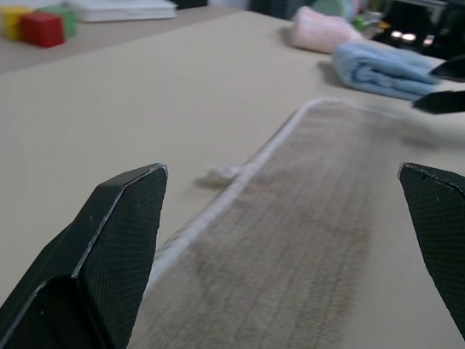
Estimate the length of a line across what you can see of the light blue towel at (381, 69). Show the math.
Actual size ≈ 16.1 cm
Opposite edges: (332, 60), (439, 81)
Size in pixels = √((439 − 332)² + (81 − 60)²) = 109 px
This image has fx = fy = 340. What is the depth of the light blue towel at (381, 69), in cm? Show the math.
Distance from the camera = focal length × actual size / size in pixels = 340 × 16.1 / 109 = 50.2 cm
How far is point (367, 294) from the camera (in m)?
0.196
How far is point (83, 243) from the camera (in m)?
0.060
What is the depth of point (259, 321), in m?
0.171
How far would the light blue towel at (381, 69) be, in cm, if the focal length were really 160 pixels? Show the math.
Distance from the camera = focal length × actual size / size in pixels = 160 × 16.1 / 109 = 23.6 cm
